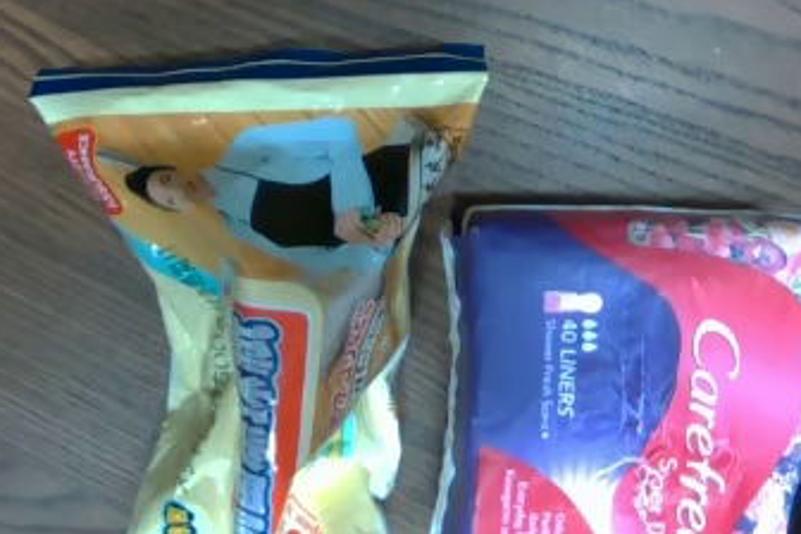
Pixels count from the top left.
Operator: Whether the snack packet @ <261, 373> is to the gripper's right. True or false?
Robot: false
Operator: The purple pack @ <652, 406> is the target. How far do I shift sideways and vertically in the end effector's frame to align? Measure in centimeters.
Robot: 8.5 cm right and 7.7 cm down
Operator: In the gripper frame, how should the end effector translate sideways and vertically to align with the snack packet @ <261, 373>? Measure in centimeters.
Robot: 2.9 cm left and 5.6 cm down
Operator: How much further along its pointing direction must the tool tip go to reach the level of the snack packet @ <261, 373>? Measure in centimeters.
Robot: about 10.3 cm
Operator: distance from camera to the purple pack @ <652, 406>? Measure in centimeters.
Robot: about 23.1 cm
